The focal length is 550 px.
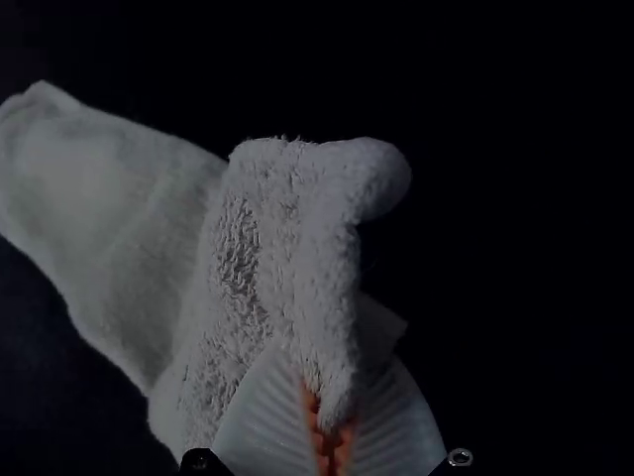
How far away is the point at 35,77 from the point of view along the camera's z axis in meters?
0.369

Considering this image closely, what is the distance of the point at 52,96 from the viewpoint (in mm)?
300
